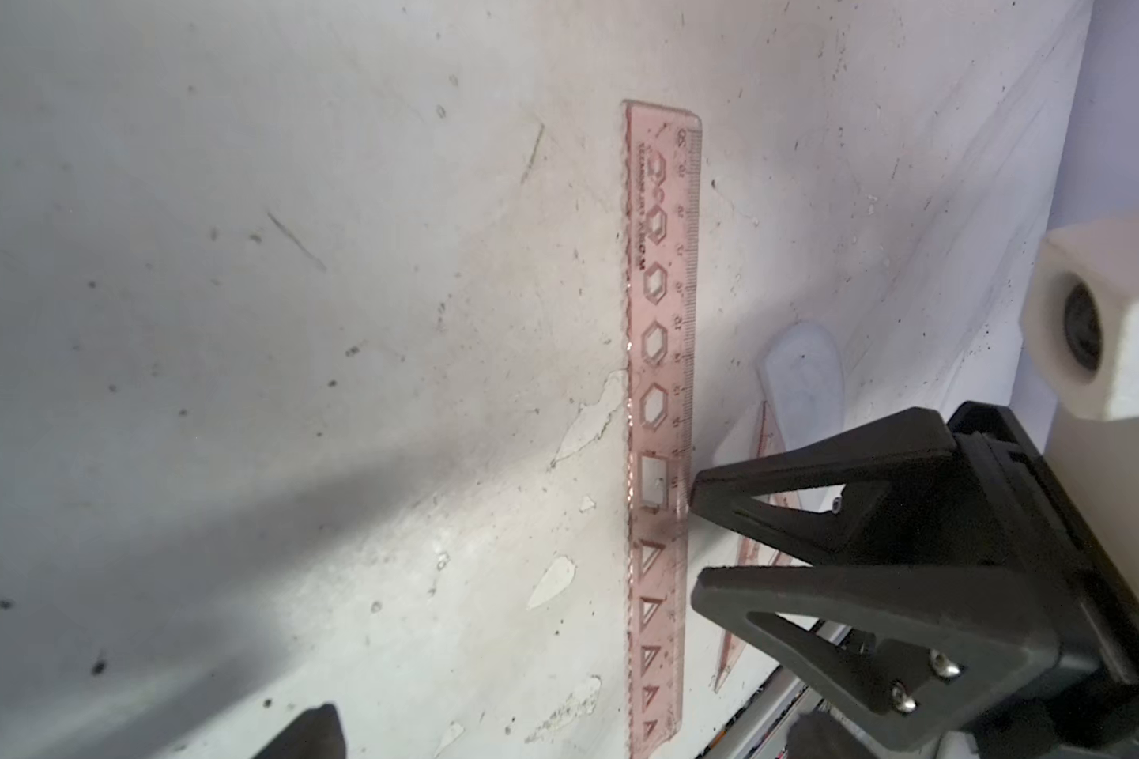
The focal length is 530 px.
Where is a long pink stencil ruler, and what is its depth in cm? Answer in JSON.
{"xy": [661, 131], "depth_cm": 14.4}
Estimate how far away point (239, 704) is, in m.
0.10
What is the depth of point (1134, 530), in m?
0.13
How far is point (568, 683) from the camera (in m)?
0.17
